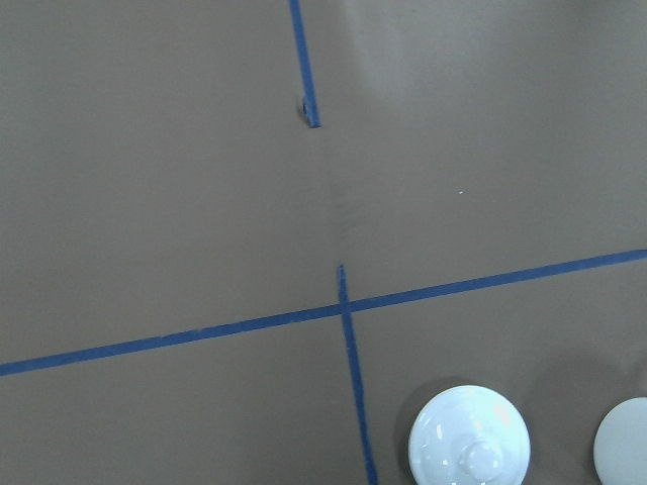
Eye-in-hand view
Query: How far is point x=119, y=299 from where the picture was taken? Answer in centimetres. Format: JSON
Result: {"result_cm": 42}
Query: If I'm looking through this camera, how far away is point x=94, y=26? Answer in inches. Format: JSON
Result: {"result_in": 18}
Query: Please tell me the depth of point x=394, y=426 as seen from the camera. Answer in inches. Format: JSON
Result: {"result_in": 17}
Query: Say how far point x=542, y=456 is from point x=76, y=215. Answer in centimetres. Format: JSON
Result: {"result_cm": 48}
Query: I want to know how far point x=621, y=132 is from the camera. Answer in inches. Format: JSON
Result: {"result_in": 19}
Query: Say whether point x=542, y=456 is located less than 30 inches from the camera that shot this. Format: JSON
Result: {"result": true}
